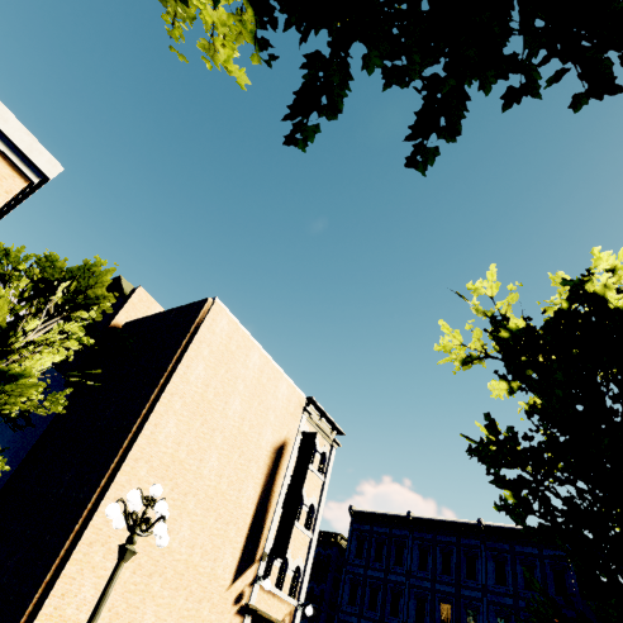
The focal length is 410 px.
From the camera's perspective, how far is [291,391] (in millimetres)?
19471

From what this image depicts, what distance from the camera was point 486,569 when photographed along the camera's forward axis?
2876 cm

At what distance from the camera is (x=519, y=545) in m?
28.8

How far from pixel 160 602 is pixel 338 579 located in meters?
27.1

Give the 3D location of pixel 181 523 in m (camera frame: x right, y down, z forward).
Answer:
(-4.27, 6.81, 13.21)

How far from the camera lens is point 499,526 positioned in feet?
96.5

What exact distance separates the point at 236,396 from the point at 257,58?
1476 cm

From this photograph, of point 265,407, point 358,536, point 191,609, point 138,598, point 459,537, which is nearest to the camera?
point 138,598

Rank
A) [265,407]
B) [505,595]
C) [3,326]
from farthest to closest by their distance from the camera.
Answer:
[505,595], [265,407], [3,326]

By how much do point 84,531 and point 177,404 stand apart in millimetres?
4356

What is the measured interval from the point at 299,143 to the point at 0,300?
1240cm

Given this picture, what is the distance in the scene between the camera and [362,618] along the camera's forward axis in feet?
99.0

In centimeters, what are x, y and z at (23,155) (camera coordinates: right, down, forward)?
(-816, -441, 1049)

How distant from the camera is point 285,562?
56.9 feet

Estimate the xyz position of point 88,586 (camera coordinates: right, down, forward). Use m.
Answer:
(-5.86, 7.13, 10.52)

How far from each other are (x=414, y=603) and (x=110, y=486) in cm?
2638

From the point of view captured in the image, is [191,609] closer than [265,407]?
Yes

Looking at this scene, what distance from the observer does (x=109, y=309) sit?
13.9 meters

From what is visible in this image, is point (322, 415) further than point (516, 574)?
No

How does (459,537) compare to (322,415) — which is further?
(459,537)

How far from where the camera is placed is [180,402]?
45.7 ft

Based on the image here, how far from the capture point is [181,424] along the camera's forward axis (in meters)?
13.8

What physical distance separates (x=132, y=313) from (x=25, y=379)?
9.71 meters
